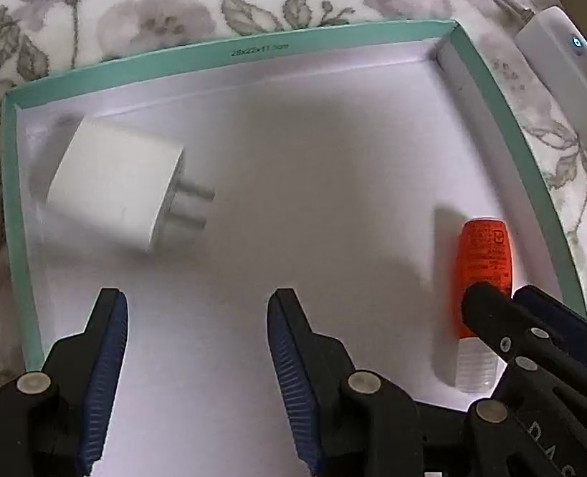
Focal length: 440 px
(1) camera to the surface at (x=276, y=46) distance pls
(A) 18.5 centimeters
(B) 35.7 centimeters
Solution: (A) 18.5 centimeters
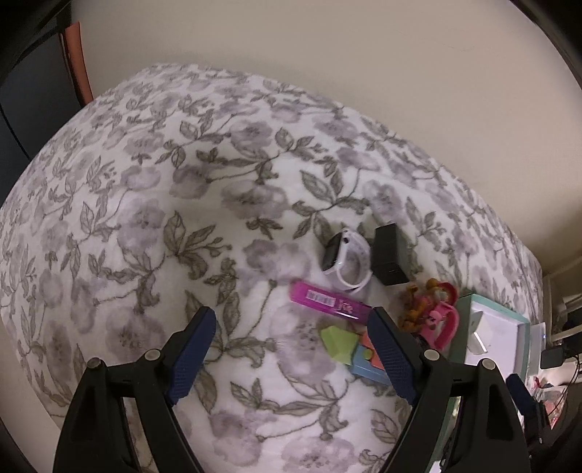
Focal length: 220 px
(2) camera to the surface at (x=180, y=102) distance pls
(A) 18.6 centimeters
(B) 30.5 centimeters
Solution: (B) 30.5 centimeters
